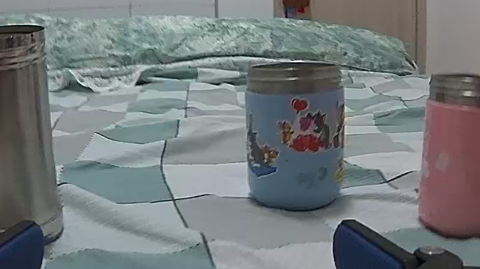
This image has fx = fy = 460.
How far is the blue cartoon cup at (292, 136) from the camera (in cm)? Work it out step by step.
Physical size ≈ 8.0 cm
Endpoints: (246, 136), (344, 136)
Size in the image = 344 - 246 = 98 px
Depth = focal length · physical size / size in the image = 460 · 8.0 / 98 = 37.6 cm
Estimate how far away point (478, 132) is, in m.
0.265
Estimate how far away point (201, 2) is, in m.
2.329
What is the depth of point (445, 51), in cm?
226.4
